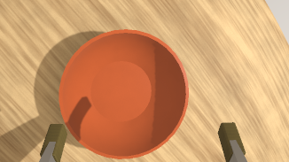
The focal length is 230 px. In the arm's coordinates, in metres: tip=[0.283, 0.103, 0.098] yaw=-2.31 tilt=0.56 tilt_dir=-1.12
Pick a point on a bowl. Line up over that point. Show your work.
Bowl: at (123, 94)
Spot straight below the gripper: (120, 100)
Gap right in the image: about 0.003 m
Gap up in the image: about 0.006 m
Image right, in the arm's axes = (cos(yaw), sin(yaw)) = (cos(-2.31), sin(-2.31)) = (-0.674, -0.739)
Image up, in the arm's axes = (-sin(yaw), cos(yaw)) = (0.739, -0.674)
Move = gap right * image right + gap up * image up = 0.003 * (-0.674, -0.739) + 0.006 * (0.739, -0.674) = (0.002, -0.006) m
Target = tip + move = (0.283, 0.103) + (0.002, -0.006) = (0.285, 0.097) m
Length of the move = sqrt(0.002^2 + (-0.006)^2) = 0.006 m
Lined up to begin with (within 0.02 m)? 0.006 < 0.02, so yes
